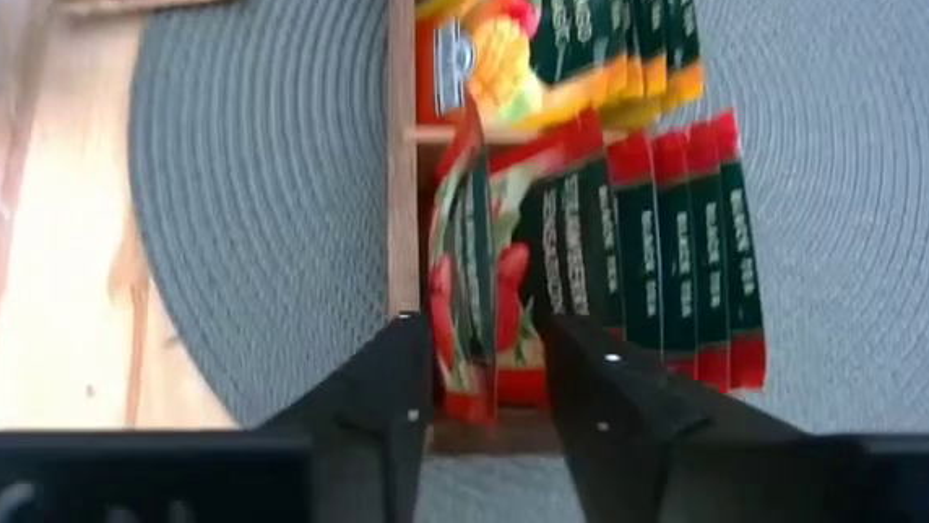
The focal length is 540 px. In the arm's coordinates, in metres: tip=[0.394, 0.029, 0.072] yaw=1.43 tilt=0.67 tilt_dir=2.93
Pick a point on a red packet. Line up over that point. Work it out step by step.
Red packet: at (475, 286)
Going straight down, the gripper lands at: (485, 325)
Gap right in the image ≈ -0.001 m
Gap up in the image ≈ 0.008 m
Image right, in the arm's axes = (cos(yaw), sin(yaw)) = (cos(1.43), sin(1.43)) = (0.140, 0.990)
Image up, in the arm's axes = (-sin(yaw), cos(yaw)) = (-0.990, 0.140)
Move = gap right × image right + gap up × image up = -0.001 × (0.140, 0.990) + 0.008 × (-0.990, 0.140) = (-0.008, 0.000) m
New position = tip + move = (0.394, 0.029) + (-0.008, 0.000) = (0.386, 0.029) m
Distance to move = √((-0.008)² + 0.000²) = 0.008 m
Lined up before moving (within 0.02 m)? 0.008 < 0.02, so yes
